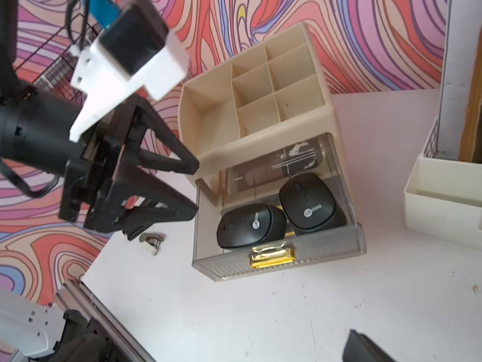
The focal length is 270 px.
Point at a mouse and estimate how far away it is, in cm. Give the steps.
Pixel: (311, 208)
Edges: (288, 219), (331, 193)
Apparent size = sqrt((331 - 288)^2 + (219 - 193)^2) = 50 px
True size: about 5.9 cm
Depth = focal length * true size / apparent size = 270 * 5.9 / 50 = 31.9 cm
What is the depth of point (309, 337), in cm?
40.9
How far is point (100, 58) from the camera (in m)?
0.167
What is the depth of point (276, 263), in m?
0.311
